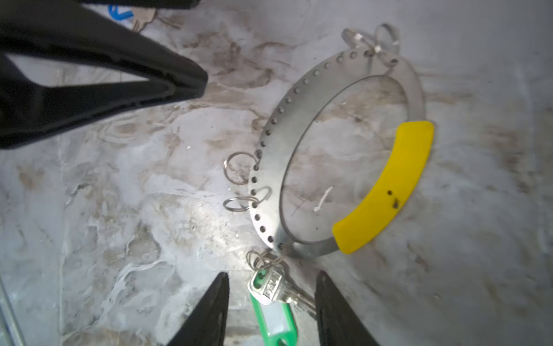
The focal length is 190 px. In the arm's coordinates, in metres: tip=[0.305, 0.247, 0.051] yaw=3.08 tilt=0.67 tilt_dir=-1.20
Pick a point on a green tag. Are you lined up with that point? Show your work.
Green tag: at (276, 321)
Going straight down, the gripper lands at: (286, 260)
Gap right in the picture ≈ -0.007 m
Gap up in the picture ≈ -0.036 m
Picture right, in the arm's axes = (cos(yaw), sin(yaw)) = (cos(3.08), sin(3.08)) = (-0.998, 0.062)
Picture up, in the arm's axes = (-sin(yaw), cos(yaw)) = (-0.062, -0.998)
Move = gap right × picture right + gap up × picture up = -0.007 × (-0.998, 0.062) + (-0.036) × (-0.062, -0.998) = (0.009, 0.035) m
New position = tip + move = (0.305, 0.247) + (0.009, 0.035) = (0.314, 0.282) m
Distance to move = √(0.009² + 0.035²) = 0.036 m
Lined up (within 0.02 m)? 0.036 ≥ 0.02, so no
